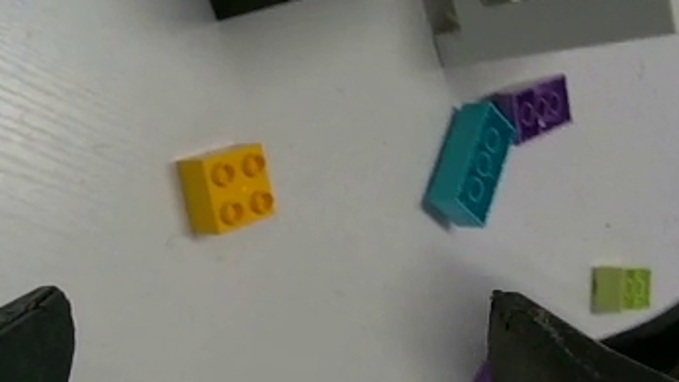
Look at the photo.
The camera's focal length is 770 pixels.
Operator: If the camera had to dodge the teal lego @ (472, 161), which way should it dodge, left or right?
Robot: left
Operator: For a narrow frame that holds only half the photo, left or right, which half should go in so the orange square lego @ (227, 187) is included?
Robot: left
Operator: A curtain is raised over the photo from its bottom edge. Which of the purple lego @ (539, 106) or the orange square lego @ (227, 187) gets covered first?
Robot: the orange square lego
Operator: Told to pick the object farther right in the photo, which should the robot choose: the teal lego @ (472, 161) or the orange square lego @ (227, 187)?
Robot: the teal lego
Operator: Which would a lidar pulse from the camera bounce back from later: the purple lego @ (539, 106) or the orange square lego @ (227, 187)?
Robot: the purple lego
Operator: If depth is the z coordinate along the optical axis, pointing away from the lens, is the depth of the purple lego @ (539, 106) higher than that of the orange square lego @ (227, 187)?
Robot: yes
